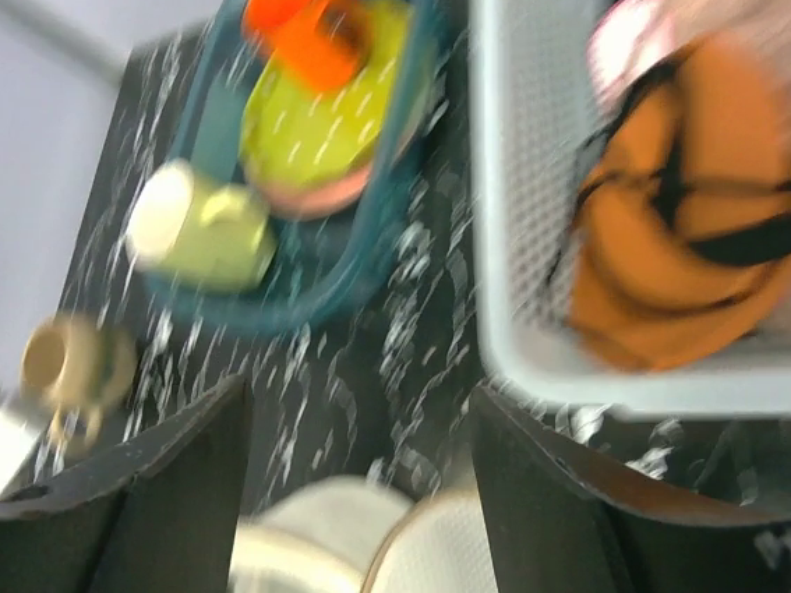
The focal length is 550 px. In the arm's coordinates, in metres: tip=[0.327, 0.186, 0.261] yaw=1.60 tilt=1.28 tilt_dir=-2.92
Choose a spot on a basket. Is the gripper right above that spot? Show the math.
Basket: pixel (523, 194)
Where the gripper would land: (573, 468)
Error right in the picture ≈ 0.014 m (measured in the arm's xy plane; from this camera angle, the point appears left of the landing spot)
Error up in the picture ≈ 0.145 m
Picture right, in the arm's axes = (cos(yaw), sin(yaw)) = (cos(1.60), sin(1.60)) = (-0.029, 1.000)
Picture up, in the arm's axes = (-sin(yaw), cos(yaw)) = (-1.000, -0.029)
Move = error right × picture right + error up × picture up = 0.014 × (-0.029, 1.000) + 0.145 × (-1.000, -0.029) = (-0.145, 0.010) m
Goal = tip + move = (0.327, 0.186) + (-0.145, 0.010) = (0.182, 0.196) m
Distance to move = √((-0.145)² + 0.010²) = 0.145 m
Lined up (within 0.02 m)? 0.145 ≥ 0.02, so no
